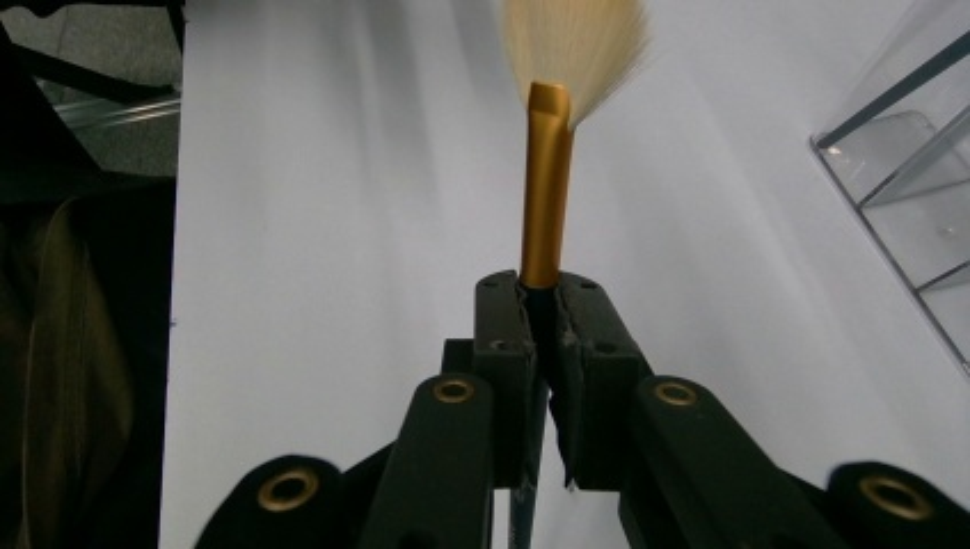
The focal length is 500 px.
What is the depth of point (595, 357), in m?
0.070
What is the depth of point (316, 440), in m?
0.193
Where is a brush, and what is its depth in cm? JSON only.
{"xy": [577, 40], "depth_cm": 8.3}
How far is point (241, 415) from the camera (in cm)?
20.0
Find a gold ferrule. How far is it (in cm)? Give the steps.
Location: (550, 133)
Edge pixels: (541, 287), (552, 86)
Size in the image = sqrt((552 - 541)**2 + (287 - 86)**2) = 201 px
Actual size ~ 3.5 cm
Distance = focal length * actual size / size in the image = 500 * 3.5 / 201 = 8.7 cm
